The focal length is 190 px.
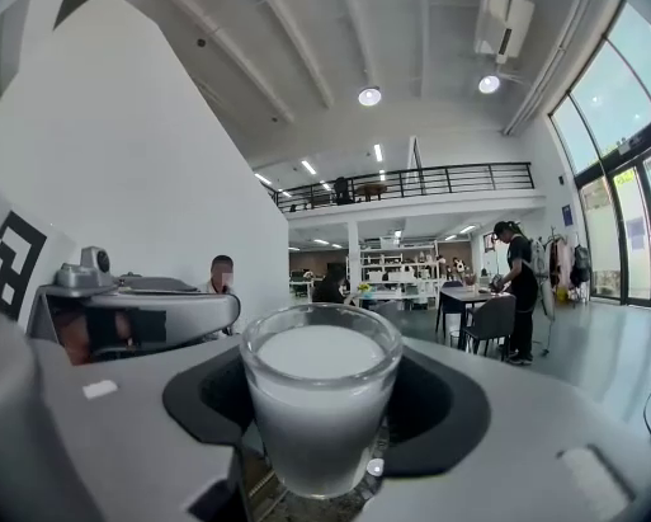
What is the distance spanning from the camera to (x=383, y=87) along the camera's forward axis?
3.679 m

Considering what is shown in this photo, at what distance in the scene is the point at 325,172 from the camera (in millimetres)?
6992

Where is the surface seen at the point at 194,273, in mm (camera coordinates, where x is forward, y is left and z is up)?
(1582, 1206, -136)

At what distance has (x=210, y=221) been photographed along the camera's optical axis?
1.763 m

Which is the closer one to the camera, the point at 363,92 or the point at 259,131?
the point at 363,92

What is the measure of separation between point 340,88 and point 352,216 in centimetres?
350.0

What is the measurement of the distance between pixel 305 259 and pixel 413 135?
584.3 cm

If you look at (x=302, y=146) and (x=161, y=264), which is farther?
(x=302, y=146)

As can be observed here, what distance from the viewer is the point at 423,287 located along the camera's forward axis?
4205 millimetres

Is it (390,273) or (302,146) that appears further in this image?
(302,146)

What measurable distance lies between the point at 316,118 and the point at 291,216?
309.8 cm

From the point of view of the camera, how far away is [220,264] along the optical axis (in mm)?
1447

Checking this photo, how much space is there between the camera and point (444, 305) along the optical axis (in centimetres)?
250.2

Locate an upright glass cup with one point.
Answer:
[320,407]

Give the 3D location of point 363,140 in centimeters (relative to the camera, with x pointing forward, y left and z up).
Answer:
(469.8, -107.5, 336.7)

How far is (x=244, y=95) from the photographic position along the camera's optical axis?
3919 millimetres

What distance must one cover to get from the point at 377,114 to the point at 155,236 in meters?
5.760

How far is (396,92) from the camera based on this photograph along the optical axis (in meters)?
3.772
